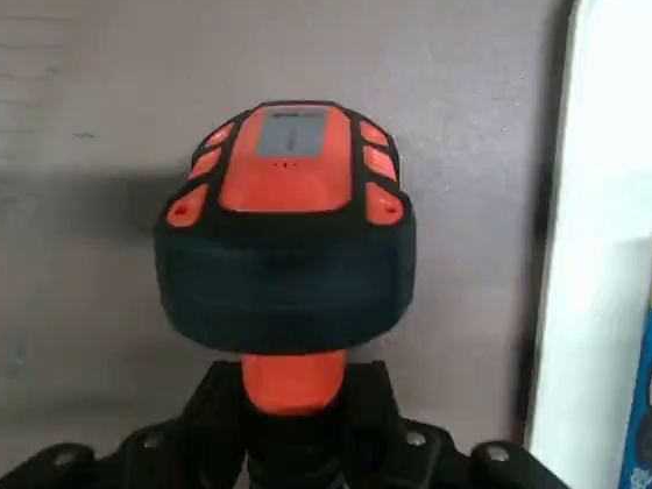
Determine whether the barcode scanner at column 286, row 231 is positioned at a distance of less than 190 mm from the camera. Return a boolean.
True
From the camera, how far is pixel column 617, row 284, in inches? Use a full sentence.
Seen from the camera, pixel column 617, row 284 lies at a depth of 7.4 in.
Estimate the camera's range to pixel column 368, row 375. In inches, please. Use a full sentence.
From the viewpoint of this photo, pixel column 368, row 375 is 5.1 in away.
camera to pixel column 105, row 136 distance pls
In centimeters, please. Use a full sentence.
Pixel column 105, row 136 is at a depth of 18.8 cm.
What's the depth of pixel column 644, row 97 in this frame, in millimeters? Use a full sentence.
Along the camera's viewing axis, pixel column 644, row 97 is 176 mm out.
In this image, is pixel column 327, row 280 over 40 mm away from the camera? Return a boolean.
True
